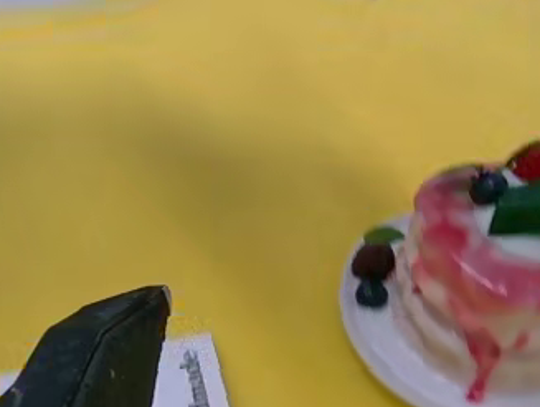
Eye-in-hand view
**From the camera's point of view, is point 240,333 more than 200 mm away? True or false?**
True

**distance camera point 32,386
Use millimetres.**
About 70 mm

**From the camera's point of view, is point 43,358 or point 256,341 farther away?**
Point 256,341

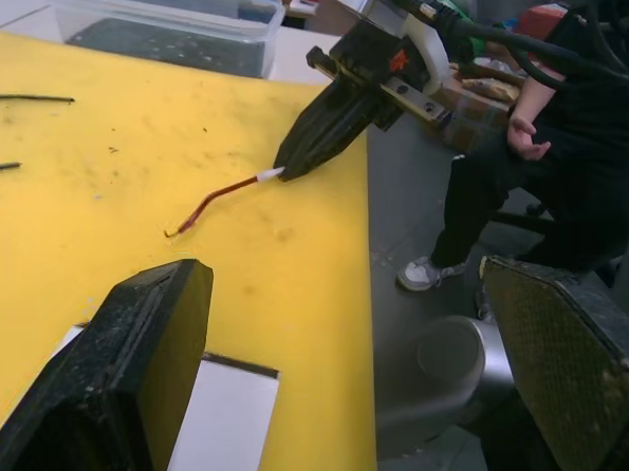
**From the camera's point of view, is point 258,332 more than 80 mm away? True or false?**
True

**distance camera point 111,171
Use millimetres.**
About 233 mm

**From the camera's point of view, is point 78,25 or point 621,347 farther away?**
Point 78,25

